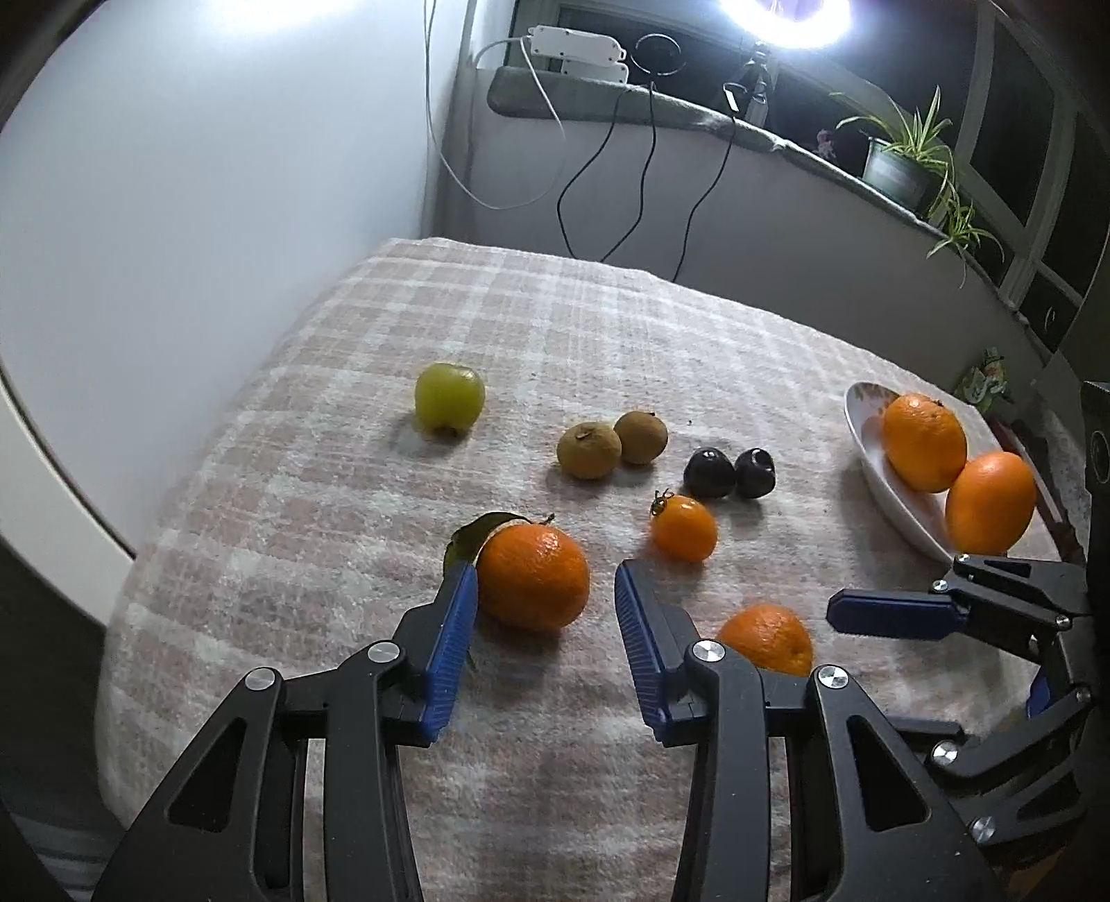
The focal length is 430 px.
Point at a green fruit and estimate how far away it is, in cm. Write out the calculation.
Location: (449, 397)
Edges: (414, 397), (485, 402)
Apparent size = √((485 - 414)² + (402 - 397)²) = 71 px
Actual size ≈ 3.3 cm
Distance = focal length × actual size / apparent size = 430 × 3.3 / 71 = 20.0 cm
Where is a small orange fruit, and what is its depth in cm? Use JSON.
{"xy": [684, 529], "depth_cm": 15.9}
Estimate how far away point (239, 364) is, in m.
0.210
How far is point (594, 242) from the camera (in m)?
0.581
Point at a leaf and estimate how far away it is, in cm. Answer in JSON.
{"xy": [472, 538], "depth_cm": 13.1}
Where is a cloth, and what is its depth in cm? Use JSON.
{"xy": [346, 486], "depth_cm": 16.7}
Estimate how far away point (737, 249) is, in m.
0.572
